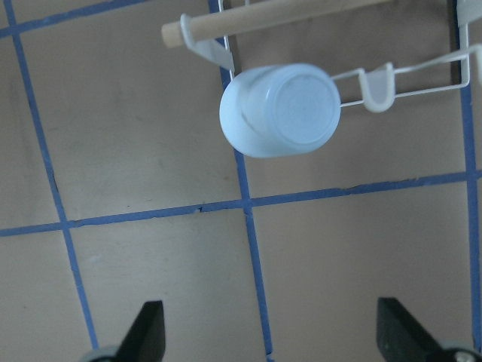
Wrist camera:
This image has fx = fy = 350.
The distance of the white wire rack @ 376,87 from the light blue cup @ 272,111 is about seven centimetres.
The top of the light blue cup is sixteen centimetres above the floor.
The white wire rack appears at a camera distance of twenty-two centimetres.
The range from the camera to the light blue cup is twenty-two centimetres.
